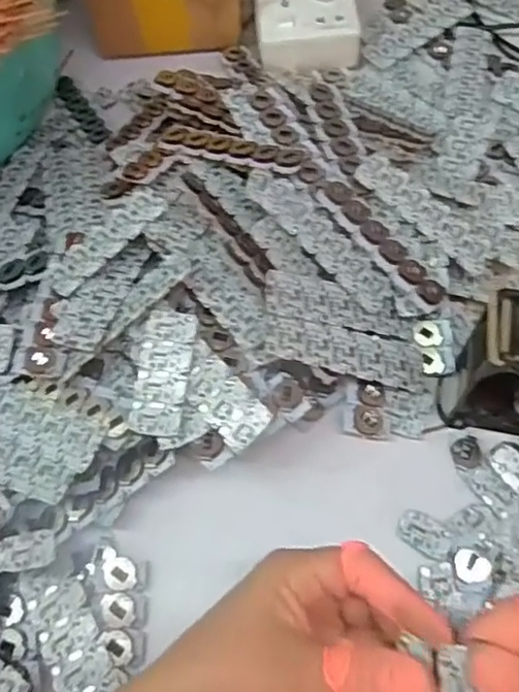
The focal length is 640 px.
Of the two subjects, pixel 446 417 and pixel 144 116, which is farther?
pixel 144 116

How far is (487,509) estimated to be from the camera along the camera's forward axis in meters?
0.40

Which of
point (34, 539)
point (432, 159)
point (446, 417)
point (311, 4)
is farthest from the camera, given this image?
point (311, 4)

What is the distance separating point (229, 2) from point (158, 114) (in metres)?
0.12

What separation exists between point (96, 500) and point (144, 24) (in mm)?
400

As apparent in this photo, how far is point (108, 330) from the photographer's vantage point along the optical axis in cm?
39.7

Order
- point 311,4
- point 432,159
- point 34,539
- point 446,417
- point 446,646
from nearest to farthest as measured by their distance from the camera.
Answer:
point 446,646 → point 34,539 → point 446,417 → point 432,159 → point 311,4

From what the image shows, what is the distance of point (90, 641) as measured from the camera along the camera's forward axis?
0.38 m

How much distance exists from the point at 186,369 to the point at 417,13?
15.75 inches

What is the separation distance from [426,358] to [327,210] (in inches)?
4.63

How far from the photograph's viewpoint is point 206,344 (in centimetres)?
39.7

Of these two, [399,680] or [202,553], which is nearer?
[399,680]

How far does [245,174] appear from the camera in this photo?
438 mm

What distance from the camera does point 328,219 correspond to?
0.43 m

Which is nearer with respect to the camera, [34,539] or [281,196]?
[34,539]

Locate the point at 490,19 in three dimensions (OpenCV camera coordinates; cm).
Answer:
(21.3, -30.1, 55.4)

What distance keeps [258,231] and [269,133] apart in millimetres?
87

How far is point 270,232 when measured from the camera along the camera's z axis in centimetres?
41.7

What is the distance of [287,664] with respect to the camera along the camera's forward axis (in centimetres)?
30.4

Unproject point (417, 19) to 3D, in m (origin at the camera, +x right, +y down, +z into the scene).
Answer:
(0.143, -0.295, 0.544)

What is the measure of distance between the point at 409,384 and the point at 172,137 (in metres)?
0.24

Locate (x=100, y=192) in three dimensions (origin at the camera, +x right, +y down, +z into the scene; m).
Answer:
(-0.119, -0.116, 0.469)

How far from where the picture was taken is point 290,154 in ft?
1.42
